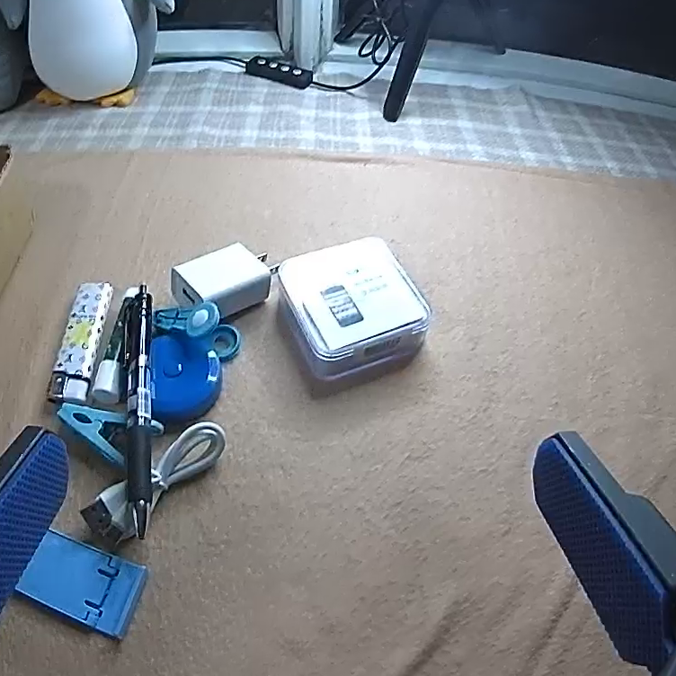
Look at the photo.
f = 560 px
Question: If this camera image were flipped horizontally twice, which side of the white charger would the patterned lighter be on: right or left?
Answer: left

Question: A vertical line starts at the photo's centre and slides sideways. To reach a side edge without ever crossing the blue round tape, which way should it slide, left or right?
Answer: right

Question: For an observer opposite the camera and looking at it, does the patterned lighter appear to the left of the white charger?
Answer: no

